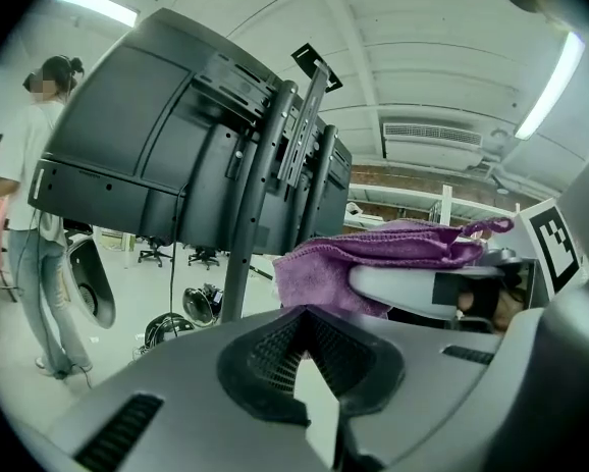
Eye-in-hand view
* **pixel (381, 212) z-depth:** 85.9 in.
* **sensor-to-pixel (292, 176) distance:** 17.3 in.
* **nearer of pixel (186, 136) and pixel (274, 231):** Pixel (186, 136).
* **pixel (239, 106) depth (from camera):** 11.6 in.
